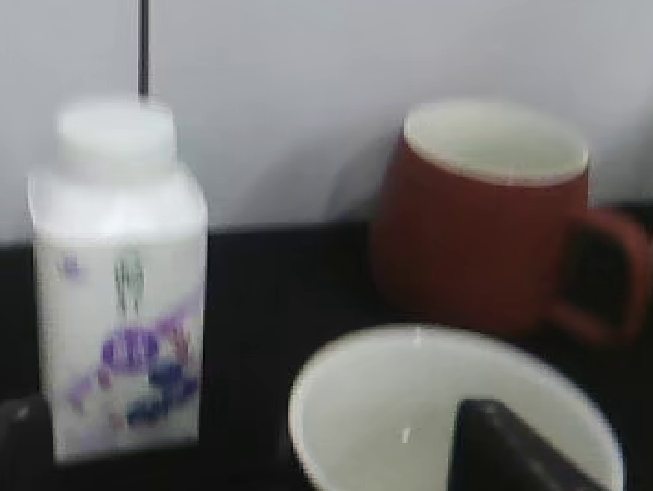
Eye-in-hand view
Point (220, 477) vs point (626, 161): is the first one farther from the camera? Write 1 for yes and 0 for no.
=> 0
From the camera, how far is point (34, 10)?
=> 37.3 cm
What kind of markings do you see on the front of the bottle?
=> The bottle has a printed design with purple and dark blue shapes and some green lettering above them.
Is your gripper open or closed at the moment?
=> It looks open.
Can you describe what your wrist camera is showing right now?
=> I see a white bottle with a colorful printed label, a reddish-brown mug with a handle, and a round container with a pale interior in the foreground. They are on a black surface in front of a plain, light-colored wall. Dark parts of what looks like my gripper show at the bottom of the view, and the image is a bit blurry.
Work out how far point (345, 15) is from the camera's viewpoint.
=> 42.3 cm
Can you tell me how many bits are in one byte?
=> Eight bits.
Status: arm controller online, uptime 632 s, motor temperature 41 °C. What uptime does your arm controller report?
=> The arm controller reports an uptime of 632 s.
How far is the cup @ (395, 438) from me, looking through this camera?
=> 25.7 cm
